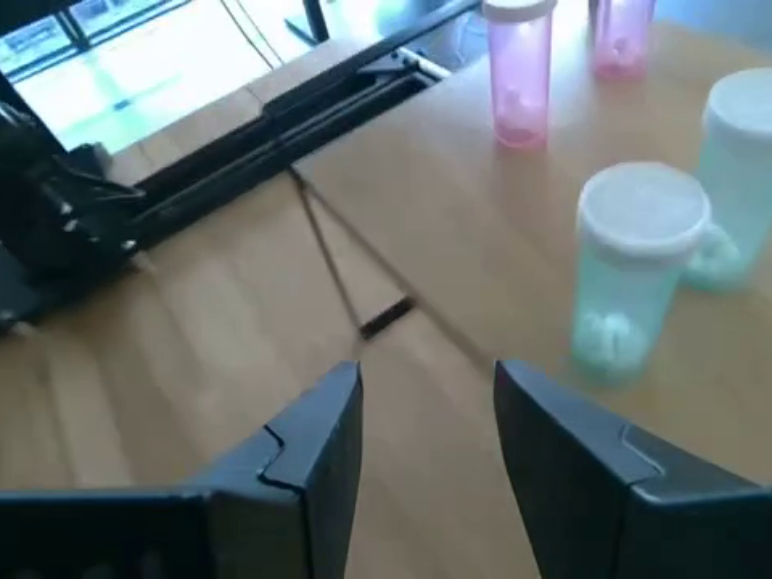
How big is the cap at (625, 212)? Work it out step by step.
Physical size ~ 2.7 cm
Opposite edges: (578, 212), (710, 212)
Apparent size = 710 - 578 = 132 px
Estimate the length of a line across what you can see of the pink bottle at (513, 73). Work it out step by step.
Physical size ~ 2.2 cm
Opposite edges: (491, 73), (549, 73)
Apparent size = 549 - 491 = 58 px
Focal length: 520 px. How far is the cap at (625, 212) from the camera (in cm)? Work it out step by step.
Depth = focal length * physical size / apparent size = 520 * 2.7 / 132 = 10.6 cm
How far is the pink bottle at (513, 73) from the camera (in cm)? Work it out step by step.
Depth = focal length * physical size / apparent size = 520 * 2.2 / 58 = 19.7 cm
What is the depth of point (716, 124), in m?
0.127
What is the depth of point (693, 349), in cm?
15.5
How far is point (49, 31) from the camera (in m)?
3.103
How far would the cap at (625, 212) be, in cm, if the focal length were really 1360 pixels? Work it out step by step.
Depth = focal length * physical size / apparent size = 1360 * 2.7 / 132 = 27.8 cm
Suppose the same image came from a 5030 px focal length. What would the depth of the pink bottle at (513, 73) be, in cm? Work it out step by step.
Depth = focal length * physical size / apparent size = 5030 * 2.2 / 58 = 190.8 cm
